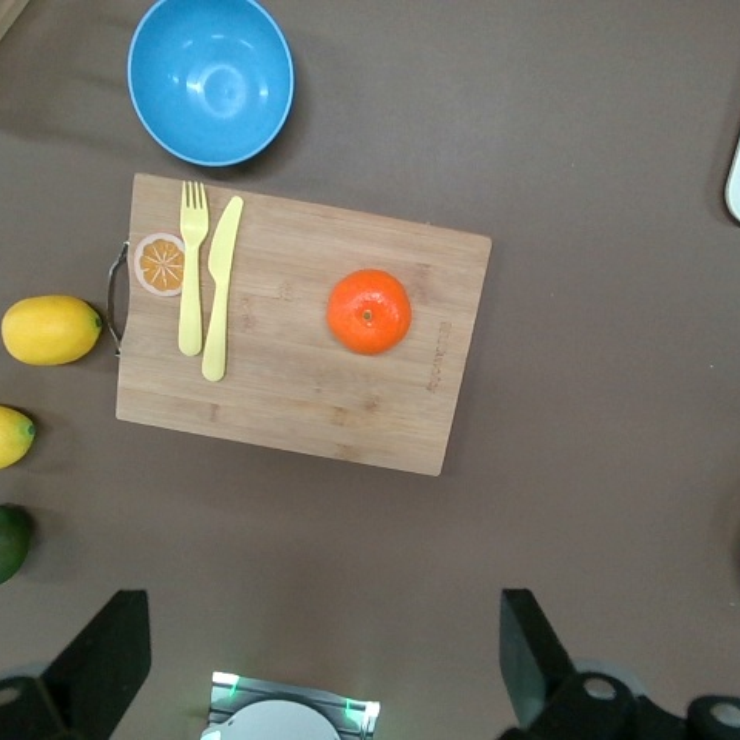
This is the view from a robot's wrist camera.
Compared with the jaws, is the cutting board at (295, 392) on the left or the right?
left
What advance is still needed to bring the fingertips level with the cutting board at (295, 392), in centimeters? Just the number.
42.0
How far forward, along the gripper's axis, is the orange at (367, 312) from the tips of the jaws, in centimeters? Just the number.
35.3
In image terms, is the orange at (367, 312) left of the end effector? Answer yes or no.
No
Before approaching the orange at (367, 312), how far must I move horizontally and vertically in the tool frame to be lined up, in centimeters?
right by 1.3, up by 8.6
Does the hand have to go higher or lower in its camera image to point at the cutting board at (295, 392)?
up
